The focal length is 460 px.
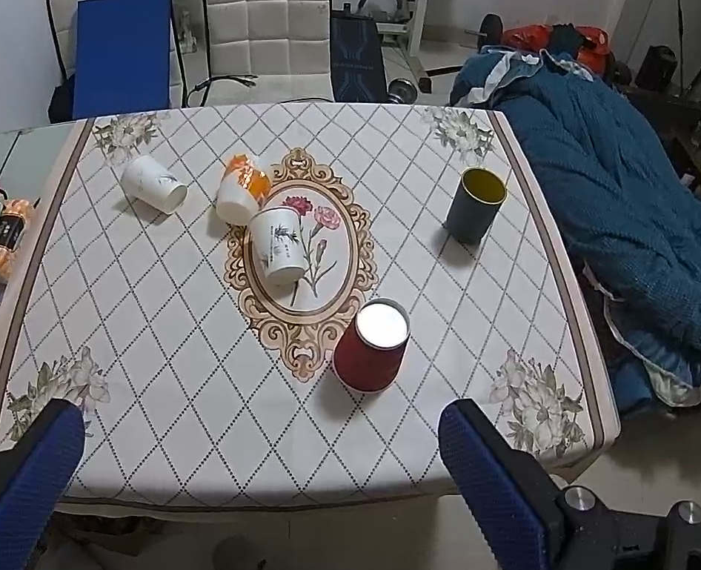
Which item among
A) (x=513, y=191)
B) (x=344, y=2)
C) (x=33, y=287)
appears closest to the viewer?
(x=33, y=287)

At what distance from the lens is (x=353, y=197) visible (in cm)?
71.0

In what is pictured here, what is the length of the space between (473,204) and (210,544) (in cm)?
101.1

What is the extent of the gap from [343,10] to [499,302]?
2.16m

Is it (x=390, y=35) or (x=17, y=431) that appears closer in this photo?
(x=17, y=431)

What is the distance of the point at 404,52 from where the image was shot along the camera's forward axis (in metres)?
2.27

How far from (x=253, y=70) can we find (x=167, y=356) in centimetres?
113.0

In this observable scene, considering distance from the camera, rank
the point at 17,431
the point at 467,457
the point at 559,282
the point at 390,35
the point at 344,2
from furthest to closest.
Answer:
the point at 390,35 → the point at 344,2 → the point at 559,282 → the point at 17,431 → the point at 467,457

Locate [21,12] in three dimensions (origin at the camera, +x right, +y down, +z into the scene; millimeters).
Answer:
(-850, -752, 823)

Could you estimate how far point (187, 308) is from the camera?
57.0cm

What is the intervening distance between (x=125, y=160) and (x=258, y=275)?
342 mm

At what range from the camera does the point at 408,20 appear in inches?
85.86

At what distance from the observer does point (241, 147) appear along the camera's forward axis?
0.74 metres

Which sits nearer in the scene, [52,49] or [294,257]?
[294,257]

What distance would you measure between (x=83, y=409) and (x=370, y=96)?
1679 mm

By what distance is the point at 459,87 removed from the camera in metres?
1.82

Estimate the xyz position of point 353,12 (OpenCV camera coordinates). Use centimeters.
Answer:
(7.8, -148.2, 218.0)

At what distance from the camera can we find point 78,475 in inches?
16.90

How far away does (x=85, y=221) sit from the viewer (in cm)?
62.0

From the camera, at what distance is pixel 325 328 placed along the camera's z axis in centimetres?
58.4

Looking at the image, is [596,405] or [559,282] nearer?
[596,405]

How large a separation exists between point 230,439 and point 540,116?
162.4 cm

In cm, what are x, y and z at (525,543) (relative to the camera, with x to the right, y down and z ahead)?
(3.7, 5.0, 7.5)
